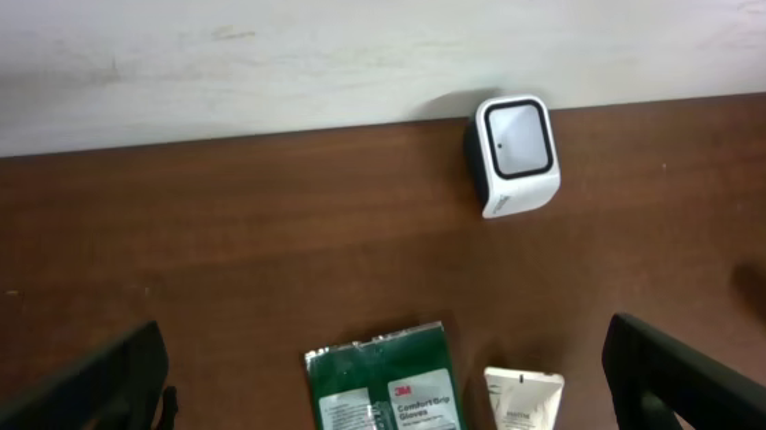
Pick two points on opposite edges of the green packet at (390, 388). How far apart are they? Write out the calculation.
Actual size ≈ 14.1 cm
Edges: (312, 406), (453, 375)
Size in the image = √((453 - 312)² + (406 - 375)²) = 144 px
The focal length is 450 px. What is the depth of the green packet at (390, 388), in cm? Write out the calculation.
Distance = focal length × actual size / size in the image = 450 × 14.1 / 144 = 44.1 cm
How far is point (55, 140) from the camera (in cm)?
48.6
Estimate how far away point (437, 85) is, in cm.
51.7
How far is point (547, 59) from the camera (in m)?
0.503
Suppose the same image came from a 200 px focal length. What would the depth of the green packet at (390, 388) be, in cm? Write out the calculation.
Distance = focal length × actual size / size in the image = 200 × 14.1 / 144 = 19.6 cm
